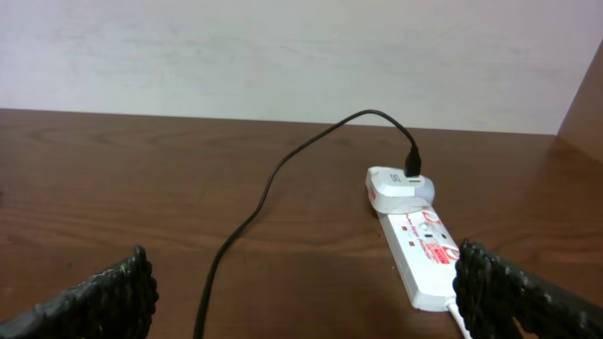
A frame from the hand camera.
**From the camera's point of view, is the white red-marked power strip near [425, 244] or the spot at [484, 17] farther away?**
The spot at [484, 17], by depth.

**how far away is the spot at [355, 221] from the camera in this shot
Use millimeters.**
I'd say 363 mm.

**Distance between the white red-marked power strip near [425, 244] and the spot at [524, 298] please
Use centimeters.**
My estimate is 25.1 cm.

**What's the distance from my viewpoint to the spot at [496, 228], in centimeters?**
Looks like 36.2 cm.

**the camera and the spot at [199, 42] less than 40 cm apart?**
no

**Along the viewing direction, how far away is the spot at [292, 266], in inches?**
Looks like 12.0 in.

